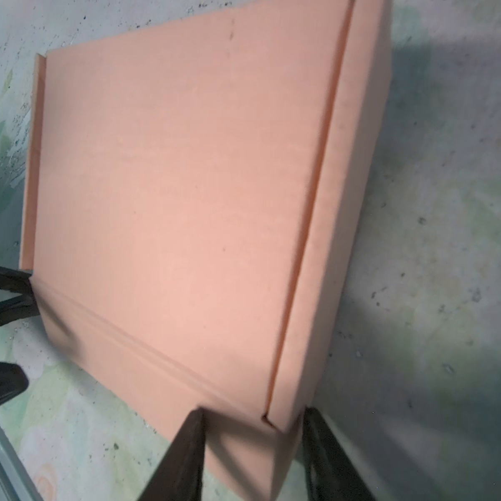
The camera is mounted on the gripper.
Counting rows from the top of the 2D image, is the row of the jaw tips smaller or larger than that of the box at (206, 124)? Larger
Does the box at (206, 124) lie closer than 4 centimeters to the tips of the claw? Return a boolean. False
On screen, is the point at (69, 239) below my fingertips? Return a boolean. False
